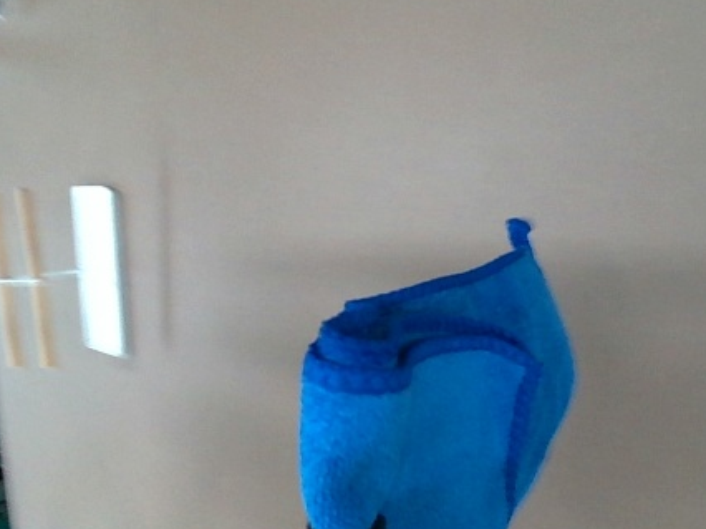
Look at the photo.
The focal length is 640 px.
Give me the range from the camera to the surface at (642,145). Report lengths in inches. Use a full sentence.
The distance from the camera to the surface at (642,145) comes out to 16.1 in.
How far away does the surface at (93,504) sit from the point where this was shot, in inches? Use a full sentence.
The camera is separated from the surface at (93,504) by 42.3 in.
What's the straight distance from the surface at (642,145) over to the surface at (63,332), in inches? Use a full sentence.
The surface at (642,145) and the surface at (63,332) sit about 37.6 in from each other.
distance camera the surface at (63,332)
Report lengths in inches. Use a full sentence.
The surface at (63,332) is at a depth of 42.2 in.
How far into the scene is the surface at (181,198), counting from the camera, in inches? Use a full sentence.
Judging by eye, the surface at (181,198) is 31.1 in from the camera.
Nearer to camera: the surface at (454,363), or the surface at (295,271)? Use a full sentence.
Of the surface at (454,363) and the surface at (295,271), the shallower in depth is the surface at (454,363).
